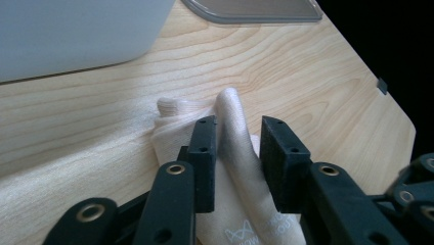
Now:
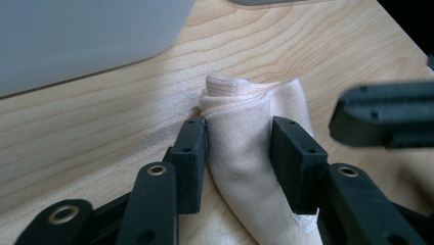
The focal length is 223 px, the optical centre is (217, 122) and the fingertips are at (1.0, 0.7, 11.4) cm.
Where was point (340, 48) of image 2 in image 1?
[301, 66]
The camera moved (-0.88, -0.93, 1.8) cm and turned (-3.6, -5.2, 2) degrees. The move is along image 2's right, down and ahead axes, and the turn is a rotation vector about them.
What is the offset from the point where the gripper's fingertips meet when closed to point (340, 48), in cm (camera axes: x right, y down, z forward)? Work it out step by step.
Same point in image 1: (301, 66)
Lens distortion: small
Without the rotation = (301, 66) rotated by (3.6, 5.2, -2) degrees = (324, 45)
Shift in x = 324 - 340 = -16 px
Pixels from centre = 324 - 217 = 107 px
Depth = (focal length * move right - pixels from centre * move ahead) / shift = (223 * (-0.88) - 107 * 1.8) / (-16) = (-196.24 - 192.6) / (-16) = -388.84 / (-16) = 24.3 cm
Right of the camera ≈ 13.5 cm
Down from the camera ≈ -8.2 cm
From the fingertips = (right, down, depth) - fingertips = (13.5, -8.2, 24.3) - (1.0, 0.7, 11.4) = (12.5, -8.9, 12.9) cm
Between the fingers? no
